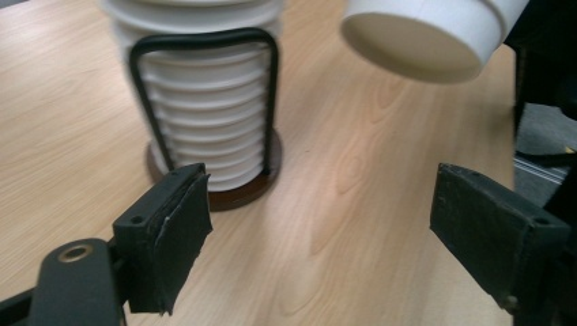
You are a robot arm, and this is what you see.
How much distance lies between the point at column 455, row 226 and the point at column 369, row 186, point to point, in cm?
Around 16.0 centimeters.
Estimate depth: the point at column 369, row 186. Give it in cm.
Around 24.2 centimeters.
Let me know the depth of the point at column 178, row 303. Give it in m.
Around 0.172 meters.
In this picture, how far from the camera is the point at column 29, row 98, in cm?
Around 26.8 centimeters.
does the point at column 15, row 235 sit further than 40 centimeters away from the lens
No.
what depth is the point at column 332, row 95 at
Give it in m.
Around 0.316 meters.
